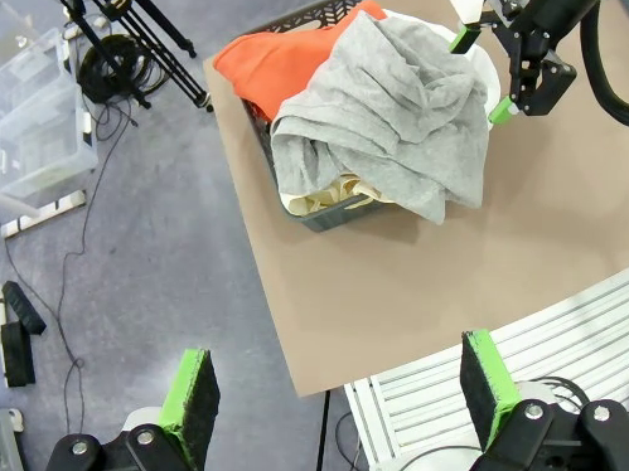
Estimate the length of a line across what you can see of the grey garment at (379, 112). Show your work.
Real span ≈ 23.7 cm
Edges: (295, 96), (486, 134)
Apparent span = sqrt((486 - 295)^2 + (134 - 96)^2) = 195 px
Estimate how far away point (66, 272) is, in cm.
169.1
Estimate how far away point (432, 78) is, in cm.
50.8
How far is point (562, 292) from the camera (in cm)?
60.0
